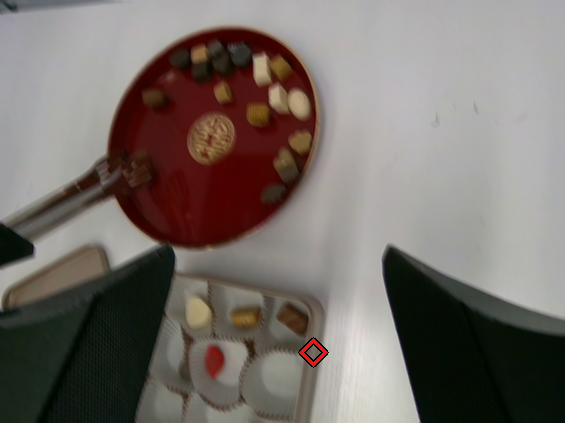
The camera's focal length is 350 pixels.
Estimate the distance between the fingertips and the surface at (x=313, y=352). 243mm
